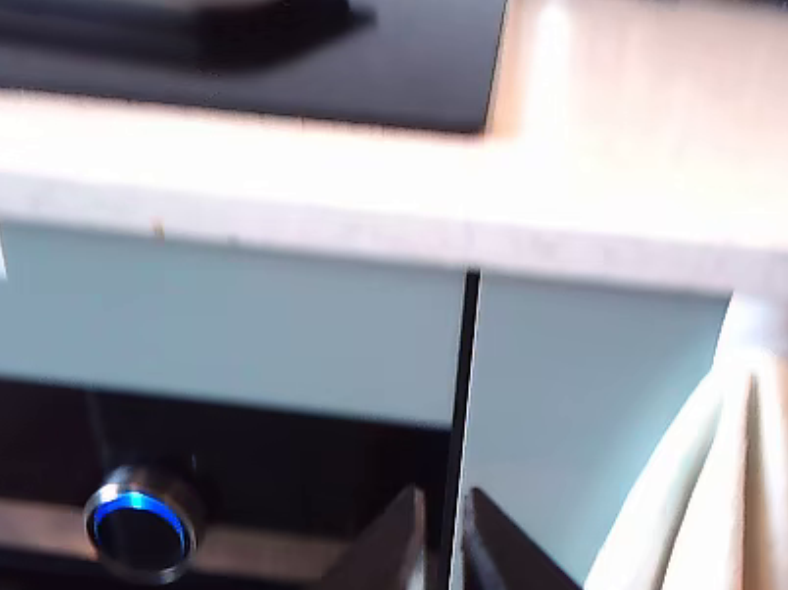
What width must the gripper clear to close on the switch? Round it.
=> Close to 5 centimetres.
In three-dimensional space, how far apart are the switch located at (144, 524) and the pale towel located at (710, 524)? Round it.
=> About 24 centimetres apart.
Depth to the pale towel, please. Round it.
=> The camera is 33 centimetres from the pale towel.
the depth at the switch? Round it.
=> I'd estimate 40 centimetres.
